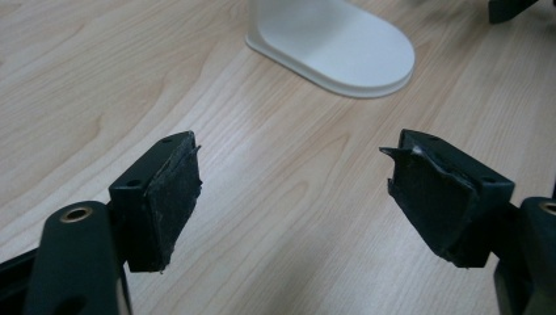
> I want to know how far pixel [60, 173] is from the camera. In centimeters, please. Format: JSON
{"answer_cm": 16.1}
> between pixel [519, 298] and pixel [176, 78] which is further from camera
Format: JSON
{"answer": "pixel [176, 78]"}
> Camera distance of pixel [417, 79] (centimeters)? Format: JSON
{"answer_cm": 23.0}
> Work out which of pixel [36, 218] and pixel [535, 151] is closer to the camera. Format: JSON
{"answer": "pixel [36, 218]"}
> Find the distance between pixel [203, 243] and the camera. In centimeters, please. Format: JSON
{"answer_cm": 14.7}
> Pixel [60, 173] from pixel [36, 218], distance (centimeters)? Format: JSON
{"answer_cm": 2.7}
